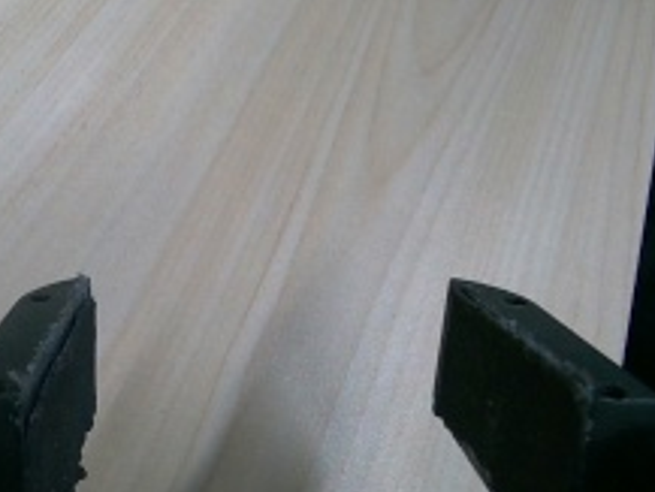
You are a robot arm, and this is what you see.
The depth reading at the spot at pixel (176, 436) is 121 mm.
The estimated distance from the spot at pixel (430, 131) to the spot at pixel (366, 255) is 42 mm.
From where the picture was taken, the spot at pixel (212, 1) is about 170 mm away.
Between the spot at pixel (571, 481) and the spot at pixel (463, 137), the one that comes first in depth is the spot at pixel (571, 481).
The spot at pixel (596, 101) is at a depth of 202 mm.
